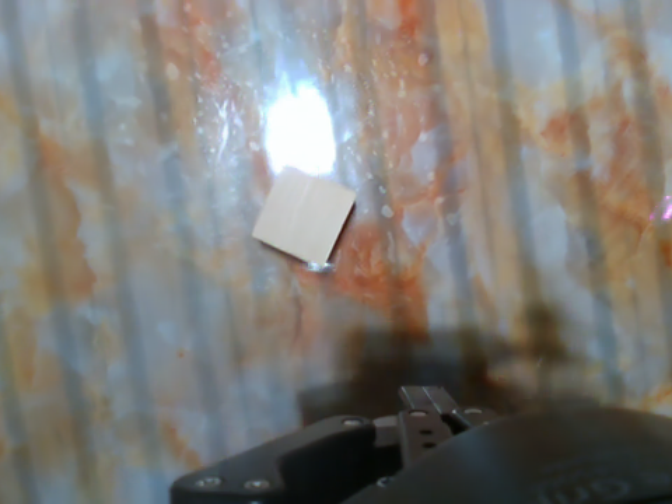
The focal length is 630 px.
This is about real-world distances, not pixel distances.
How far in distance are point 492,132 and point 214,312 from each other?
22.2 cm

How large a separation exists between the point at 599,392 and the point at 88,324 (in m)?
0.35

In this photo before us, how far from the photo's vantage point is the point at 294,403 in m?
0.43

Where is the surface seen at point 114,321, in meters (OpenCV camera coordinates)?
(-0.151, 0.047, 0.426)

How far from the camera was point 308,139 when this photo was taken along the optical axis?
0.42 m

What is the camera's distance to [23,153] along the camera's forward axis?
1.375ft

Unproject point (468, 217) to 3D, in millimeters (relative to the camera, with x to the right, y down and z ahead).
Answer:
(89, -23, 429)

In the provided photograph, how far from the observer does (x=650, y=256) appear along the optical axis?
433mm

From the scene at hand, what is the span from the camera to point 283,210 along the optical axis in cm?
37.8

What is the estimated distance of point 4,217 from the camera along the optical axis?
42.1 centimetres

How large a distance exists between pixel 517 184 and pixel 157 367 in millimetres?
273

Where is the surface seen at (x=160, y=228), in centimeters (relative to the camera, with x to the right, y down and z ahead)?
(-11.9, -1.6, 42.4)

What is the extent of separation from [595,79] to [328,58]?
0.18 meters

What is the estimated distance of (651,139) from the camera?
1.413ft

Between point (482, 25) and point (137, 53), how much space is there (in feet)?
0.75

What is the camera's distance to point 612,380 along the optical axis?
436 millimetres

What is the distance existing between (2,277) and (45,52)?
0.15 metres

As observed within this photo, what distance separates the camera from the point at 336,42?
42.2 cm
